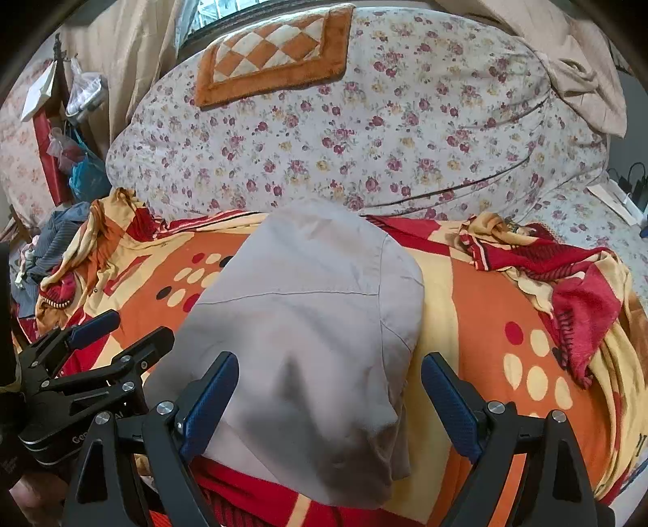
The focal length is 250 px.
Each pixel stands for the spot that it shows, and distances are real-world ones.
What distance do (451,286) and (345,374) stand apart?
0.223 meters

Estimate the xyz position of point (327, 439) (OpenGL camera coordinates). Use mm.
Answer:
(1, -80, -115)

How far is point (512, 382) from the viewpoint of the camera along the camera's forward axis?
0.600 ft

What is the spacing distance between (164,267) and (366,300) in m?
0.420

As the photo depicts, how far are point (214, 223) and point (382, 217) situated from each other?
373mm

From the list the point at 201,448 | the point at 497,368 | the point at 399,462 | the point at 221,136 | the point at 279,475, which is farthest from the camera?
the point at 221,136

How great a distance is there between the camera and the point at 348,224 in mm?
250

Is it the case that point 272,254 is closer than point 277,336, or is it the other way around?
point 277,336

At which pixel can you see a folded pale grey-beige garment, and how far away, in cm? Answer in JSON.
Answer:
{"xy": [307, 316], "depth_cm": 18.8}

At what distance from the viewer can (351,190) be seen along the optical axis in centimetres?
46.1

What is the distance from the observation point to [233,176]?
20.08 inches

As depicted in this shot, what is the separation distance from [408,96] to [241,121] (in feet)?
1.265

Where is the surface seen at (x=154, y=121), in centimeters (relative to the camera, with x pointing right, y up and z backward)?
(-53.3, 51.7, -50.9)

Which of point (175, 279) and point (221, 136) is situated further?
point (221, 136)

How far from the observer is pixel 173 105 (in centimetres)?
47.8

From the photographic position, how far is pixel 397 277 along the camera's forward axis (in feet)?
0.690

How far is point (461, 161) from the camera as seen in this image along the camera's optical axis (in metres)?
0.393

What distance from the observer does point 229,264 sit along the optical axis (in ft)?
0.873
